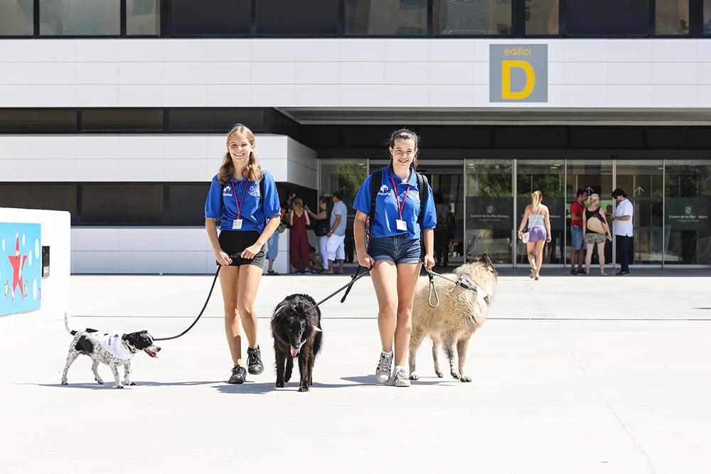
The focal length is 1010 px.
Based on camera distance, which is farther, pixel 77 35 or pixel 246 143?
pixel 77 35

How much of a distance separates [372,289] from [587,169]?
35.3ft

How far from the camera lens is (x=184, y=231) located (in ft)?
76.9

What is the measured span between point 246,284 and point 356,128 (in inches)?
762

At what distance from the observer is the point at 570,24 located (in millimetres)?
23484

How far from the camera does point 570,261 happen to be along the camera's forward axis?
86.7ft

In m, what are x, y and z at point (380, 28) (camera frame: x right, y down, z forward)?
(0.57, -4.87, 23.45)

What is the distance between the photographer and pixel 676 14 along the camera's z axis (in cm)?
2339

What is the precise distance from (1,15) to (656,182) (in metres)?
17.0

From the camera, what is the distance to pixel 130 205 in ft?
77.9

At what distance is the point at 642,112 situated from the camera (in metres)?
24.5

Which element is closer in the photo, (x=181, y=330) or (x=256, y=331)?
(x=256, y=331)

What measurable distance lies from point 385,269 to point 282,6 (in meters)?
17.0

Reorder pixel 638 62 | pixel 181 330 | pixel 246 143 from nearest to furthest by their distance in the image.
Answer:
pixel 246 143
pixel 181 330
pixel 638 62

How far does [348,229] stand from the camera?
26.7m

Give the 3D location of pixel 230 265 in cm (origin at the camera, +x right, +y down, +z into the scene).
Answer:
(-96, 22, 777)

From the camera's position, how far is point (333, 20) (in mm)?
23391

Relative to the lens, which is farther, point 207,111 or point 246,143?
point 207,111

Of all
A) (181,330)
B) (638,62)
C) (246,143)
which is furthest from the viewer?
(638,62)

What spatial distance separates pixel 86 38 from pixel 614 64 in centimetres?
1232

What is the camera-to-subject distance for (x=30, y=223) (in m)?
11.3

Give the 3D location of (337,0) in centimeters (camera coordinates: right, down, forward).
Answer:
(-42, -549, 2336)

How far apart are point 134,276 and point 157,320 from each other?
10811 millimetres
